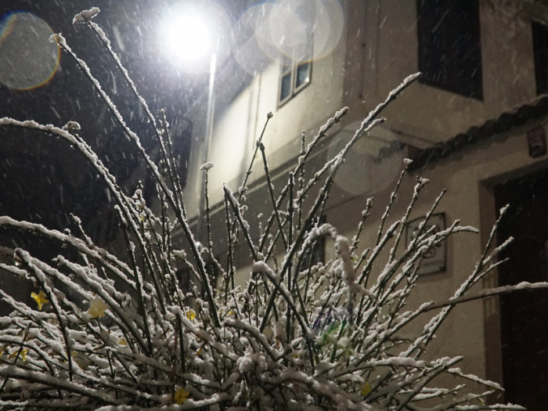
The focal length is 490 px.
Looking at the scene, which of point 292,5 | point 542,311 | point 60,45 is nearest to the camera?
point 60,45

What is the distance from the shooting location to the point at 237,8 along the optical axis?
9054mm

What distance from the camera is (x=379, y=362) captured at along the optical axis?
79 cm

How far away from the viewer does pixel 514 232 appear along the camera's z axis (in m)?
3.97

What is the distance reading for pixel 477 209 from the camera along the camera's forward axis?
158 inches

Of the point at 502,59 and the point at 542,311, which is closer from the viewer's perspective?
the point at 542,311

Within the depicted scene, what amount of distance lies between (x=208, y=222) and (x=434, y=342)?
3.38 meters

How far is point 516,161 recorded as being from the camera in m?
3.77

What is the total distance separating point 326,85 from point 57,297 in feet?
17.9

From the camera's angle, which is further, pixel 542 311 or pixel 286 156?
pixel 286 156

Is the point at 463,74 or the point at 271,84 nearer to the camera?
the point at 463,74

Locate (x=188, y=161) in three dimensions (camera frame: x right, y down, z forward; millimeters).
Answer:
(-2099, -1073, 11940)

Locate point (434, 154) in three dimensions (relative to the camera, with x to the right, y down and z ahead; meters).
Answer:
(1.45, -0.46, 4.46)

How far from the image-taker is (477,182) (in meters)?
4.07

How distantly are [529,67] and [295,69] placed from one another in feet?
10.1

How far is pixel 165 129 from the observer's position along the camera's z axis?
1079 mm

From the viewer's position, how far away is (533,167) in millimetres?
3699

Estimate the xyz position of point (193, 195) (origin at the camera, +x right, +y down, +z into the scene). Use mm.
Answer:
(-1805, -229, 10967)

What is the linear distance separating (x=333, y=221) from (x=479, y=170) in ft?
6.53

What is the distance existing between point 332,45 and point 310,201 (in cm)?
196

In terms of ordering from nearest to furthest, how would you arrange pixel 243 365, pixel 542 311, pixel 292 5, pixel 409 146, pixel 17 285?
pixel 243 365
pixel 542 311
pixel 409 146
pixel 292 5
pixel 17 285

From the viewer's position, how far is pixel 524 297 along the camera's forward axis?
379cm

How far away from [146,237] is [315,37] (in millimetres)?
6056
